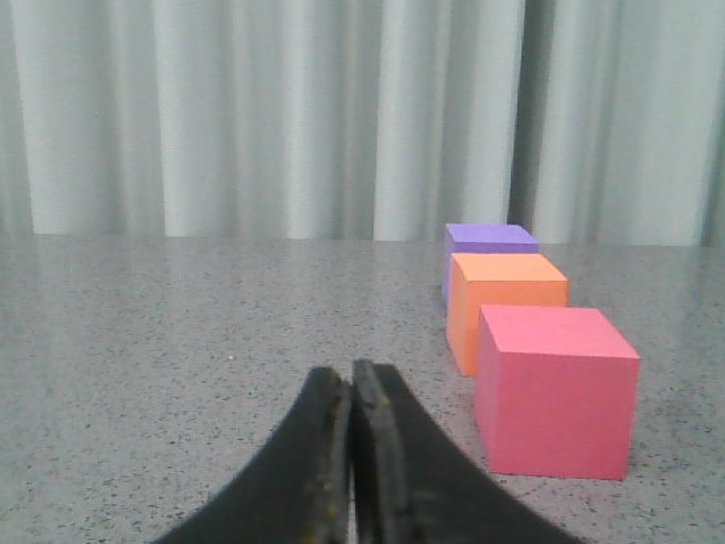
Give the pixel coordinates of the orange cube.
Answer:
(503,297)

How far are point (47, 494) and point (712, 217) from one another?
2.373 ft

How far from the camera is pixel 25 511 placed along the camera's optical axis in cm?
26.8

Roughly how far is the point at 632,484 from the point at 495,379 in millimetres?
76

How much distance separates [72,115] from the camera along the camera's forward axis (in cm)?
68.6

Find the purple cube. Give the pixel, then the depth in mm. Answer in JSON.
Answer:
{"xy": [491, 246], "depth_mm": 476}

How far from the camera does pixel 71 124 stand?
68.8 cm

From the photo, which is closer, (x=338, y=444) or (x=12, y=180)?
(x=338, y=444)

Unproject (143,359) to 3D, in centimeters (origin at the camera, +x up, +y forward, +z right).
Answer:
(-5.5, 40.8, -13.8)

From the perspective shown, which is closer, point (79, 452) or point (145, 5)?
point (79, 452)

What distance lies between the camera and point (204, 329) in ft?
1.50

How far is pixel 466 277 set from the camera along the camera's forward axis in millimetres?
384

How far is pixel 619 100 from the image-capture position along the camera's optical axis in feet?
2.34

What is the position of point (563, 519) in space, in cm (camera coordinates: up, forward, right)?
(-10.1, 27.1, 8.2)

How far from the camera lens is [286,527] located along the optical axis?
6.8 cm

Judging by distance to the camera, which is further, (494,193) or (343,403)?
(494,193)

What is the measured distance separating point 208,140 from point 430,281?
0.972 feet

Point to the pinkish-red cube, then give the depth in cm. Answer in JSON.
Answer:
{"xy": [554, 389], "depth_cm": 28.7}

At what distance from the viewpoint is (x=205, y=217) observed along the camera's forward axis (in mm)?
718

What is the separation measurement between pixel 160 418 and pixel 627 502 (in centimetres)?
22.6
